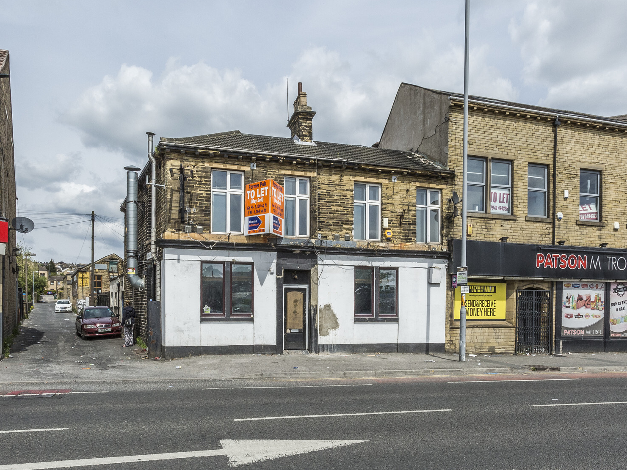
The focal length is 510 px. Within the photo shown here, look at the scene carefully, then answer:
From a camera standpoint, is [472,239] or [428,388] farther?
[472,239]

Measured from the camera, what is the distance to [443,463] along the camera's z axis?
19.0ft

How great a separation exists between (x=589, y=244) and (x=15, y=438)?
19.6m

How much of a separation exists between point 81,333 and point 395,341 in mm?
14142

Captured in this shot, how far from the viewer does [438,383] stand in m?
12.2

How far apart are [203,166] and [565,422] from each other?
1241 cm

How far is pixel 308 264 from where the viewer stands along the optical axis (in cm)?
1700

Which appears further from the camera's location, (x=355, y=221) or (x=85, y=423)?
(x=355, y=221)

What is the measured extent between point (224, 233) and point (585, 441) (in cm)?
1210

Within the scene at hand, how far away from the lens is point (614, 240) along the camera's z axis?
19.9 m

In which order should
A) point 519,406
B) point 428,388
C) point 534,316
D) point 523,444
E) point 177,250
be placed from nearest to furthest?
point 523,444
point 519,406
point 428,388
point 177,250
point 534,316

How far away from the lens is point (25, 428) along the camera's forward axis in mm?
7329

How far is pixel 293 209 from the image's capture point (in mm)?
17259

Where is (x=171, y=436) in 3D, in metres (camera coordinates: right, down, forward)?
(-1.87, 2.66, 6.88)

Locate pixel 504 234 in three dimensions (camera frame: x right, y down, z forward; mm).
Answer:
(7074, -32, 18725)

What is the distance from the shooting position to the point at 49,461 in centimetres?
585

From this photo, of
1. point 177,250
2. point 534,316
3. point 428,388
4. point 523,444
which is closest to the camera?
point 523,444

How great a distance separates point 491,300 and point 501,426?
1163 cm

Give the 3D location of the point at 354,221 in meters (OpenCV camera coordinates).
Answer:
(1.46, -0.47, 17.87)

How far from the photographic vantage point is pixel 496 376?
543 inches

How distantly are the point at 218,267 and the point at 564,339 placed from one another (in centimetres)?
1325

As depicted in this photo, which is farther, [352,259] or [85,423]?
[352,259]

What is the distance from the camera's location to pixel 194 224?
16.3 m
